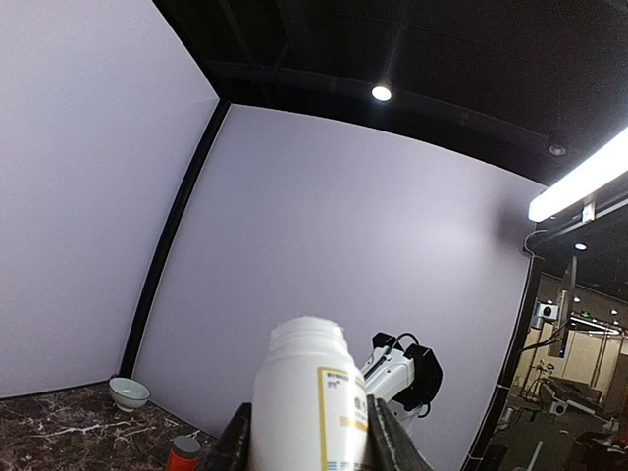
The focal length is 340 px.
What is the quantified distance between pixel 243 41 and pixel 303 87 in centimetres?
66.3

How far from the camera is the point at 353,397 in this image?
0.260 ft

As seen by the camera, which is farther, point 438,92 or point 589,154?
point 438,92

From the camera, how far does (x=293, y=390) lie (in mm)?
79

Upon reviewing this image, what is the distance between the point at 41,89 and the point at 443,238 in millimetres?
956

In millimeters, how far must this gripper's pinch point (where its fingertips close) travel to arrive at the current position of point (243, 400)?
845

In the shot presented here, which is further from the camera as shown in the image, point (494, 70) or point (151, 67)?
point (494, 70)

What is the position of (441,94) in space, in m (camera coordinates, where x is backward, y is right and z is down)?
(-2.647, 1.201, -1.263)

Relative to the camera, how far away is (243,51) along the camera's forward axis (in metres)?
2.584

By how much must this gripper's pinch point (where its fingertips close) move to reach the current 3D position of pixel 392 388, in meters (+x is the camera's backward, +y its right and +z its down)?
(-0.317, 0.113, 0.148)

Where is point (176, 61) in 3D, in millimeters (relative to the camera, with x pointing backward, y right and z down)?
(-775, -349, -472)

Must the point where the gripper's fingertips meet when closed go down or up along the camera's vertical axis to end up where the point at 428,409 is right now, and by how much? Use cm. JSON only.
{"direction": "down", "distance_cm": 24.2}

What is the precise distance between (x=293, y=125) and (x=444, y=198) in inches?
19.06

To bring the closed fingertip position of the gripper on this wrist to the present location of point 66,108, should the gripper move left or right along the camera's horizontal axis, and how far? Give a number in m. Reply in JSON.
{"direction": "left", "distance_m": 0.475}

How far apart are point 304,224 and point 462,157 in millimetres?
478

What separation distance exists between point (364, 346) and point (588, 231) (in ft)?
1.897

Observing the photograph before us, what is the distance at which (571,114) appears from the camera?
210.6 centimetres

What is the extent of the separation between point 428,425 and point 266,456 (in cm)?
84.3

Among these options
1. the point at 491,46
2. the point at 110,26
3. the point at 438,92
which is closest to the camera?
the point at 110,26

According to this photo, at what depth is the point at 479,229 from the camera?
2.628ft

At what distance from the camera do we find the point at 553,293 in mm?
705

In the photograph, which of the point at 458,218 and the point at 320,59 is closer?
the point at 458,218

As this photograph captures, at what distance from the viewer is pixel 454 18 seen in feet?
6.264

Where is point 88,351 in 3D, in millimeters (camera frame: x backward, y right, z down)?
(-733, -578, 306)

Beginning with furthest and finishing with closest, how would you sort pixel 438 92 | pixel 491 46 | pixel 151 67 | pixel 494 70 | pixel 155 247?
pixel 438 92, pixel 494 70, pixel 491 46, pixel 155 247, pixel 151 67

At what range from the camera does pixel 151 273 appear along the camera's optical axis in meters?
0.936

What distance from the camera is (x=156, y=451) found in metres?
0.574
